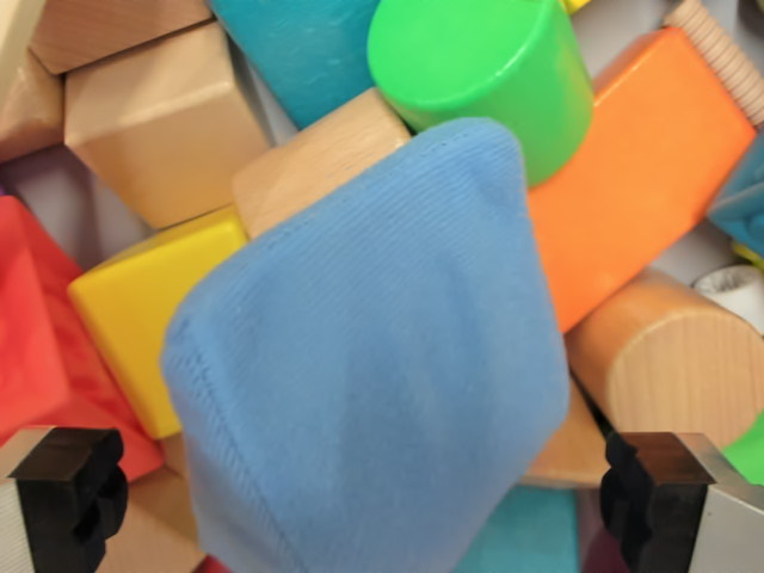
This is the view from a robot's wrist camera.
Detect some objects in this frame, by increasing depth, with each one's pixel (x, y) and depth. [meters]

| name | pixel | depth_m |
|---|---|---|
| blue fabric beanbag | [358, 388] | 0.093 |
| natural wooden block | [18, 18] | 0.107 |
| red block | [51, 373] | 0.116 |
| green cylinder block | [516, 63] | 0.121 |
| natural wooden block | [330, 153] | 0.144 |
| yellow block | [127, 303] | 0.144 |
| teal block | [312, 54] | 0.148 |
| natural wooden block | [69, 35] | 0.151 |
| natural wooden block | [657, 355] | 0.151 |
| natural wooden block | [31, 114] | 0.152 |
| natural wooden block | [574, 456] | 0.152 |
| natural wooden block | [167, 124] | 0.153 |
| ridged wooden dowel | [738, 73] | 0.156 |
| orange rectangular block | [664, 135] | 0.159 |
| natural wooden block | [158, 534] | 0.161 |
| natural wooden block | [173, 447] | 0.171 |
| white cylindrical object | [739, 289] | 0.176 |
| teal block | [531, 530] | 0.179 |

